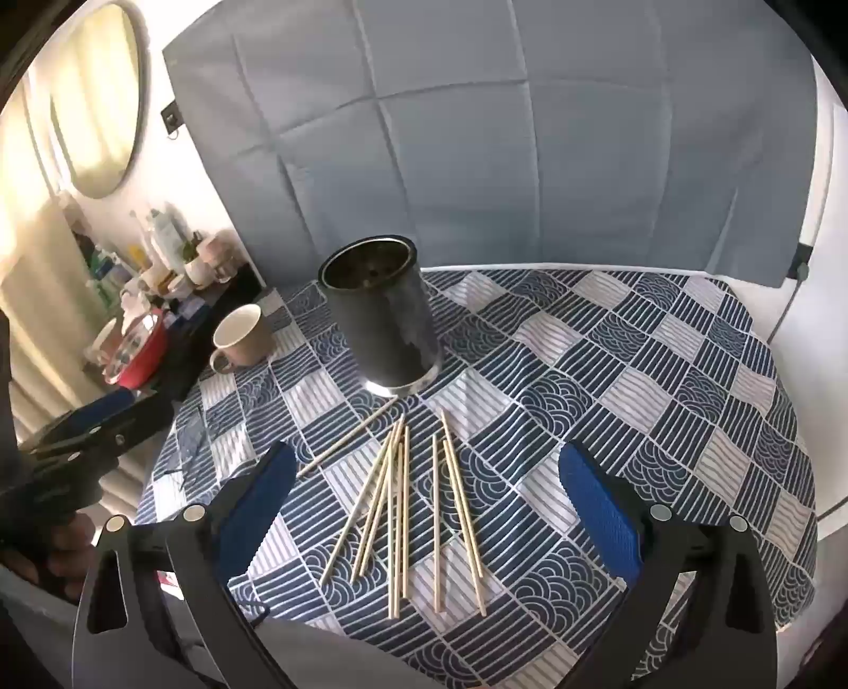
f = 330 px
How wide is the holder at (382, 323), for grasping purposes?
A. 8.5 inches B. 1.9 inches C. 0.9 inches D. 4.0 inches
D.
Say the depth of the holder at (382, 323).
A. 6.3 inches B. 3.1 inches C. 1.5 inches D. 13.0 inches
D.
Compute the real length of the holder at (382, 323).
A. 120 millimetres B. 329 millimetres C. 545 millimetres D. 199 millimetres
D.
